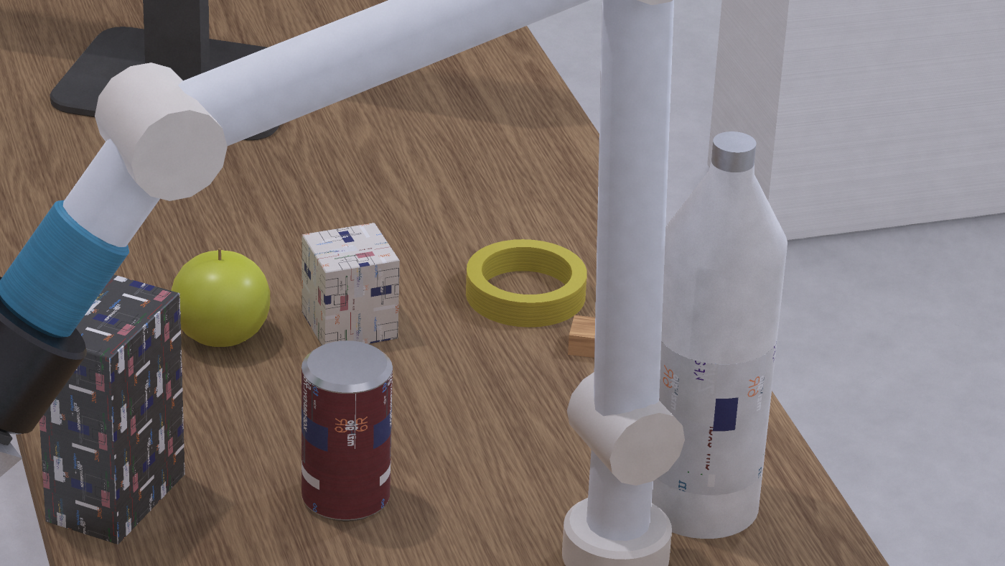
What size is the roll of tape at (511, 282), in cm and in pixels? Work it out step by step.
Actual span: about 10.0 cm
Edge pixels: (466, 279), (586, 287)
Span in pixels = sqrt((586 - 466)^2 + (287 - 279)^2) = 120 px
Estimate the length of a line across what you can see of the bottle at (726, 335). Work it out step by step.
Actual span: about 8.3 cm
Edge pixels: (661, 332), (777, 338)
Span in pixels = sqrt((777 - 661)^2 + (338 - 332)^2) = 116 px
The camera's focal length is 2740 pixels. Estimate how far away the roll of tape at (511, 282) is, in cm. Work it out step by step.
Depth = focal length * actual span / span in pixels = 2740 * 10.0 / 120 = 228.3 cm
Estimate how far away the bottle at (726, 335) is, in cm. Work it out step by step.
Depth = focal length * actual span / span in pixels = 2740 * 8.3 / 116 = 196.1 cm
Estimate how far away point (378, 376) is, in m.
1.977
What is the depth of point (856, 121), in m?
3.826
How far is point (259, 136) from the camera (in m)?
2.514
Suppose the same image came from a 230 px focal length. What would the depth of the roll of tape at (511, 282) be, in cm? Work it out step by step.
Depth = focal length * actual span / span in pixels = 230 * 10.0 / 120 = 19.2 cm
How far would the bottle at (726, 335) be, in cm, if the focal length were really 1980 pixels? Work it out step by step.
Depth = focal length * actual span / span in pixels = 1980 * 8.3 / 116 = 141.7 cm
